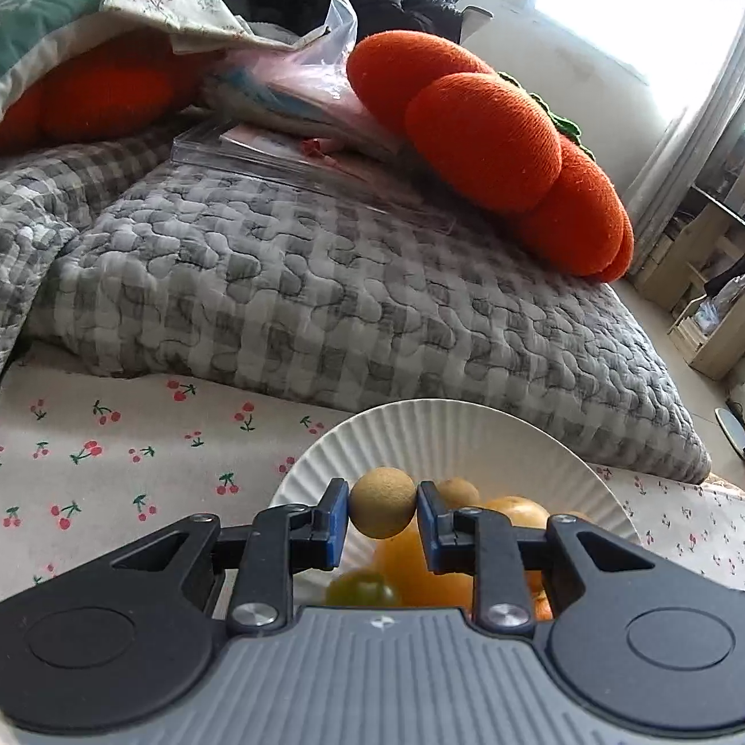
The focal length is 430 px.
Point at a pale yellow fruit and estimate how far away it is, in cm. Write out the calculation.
Position in the image: (383, 497)
Edge pixels: (382, 467), (382, 538)
Apparent span = 538 - 467 = 71 px
True span ≈ 2.5 cm
Depth = focal length · true span / apparent span = 430 · 2.5 / 71 = 15.1 cm
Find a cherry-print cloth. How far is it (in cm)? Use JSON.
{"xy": [74, 464], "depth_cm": 17.4}
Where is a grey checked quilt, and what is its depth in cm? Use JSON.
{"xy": [249, 283], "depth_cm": 22.1}
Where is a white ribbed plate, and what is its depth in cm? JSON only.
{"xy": [430, 438], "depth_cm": 22.1}
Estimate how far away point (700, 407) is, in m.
1.31
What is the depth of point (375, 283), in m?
0.25
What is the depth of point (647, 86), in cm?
144.5
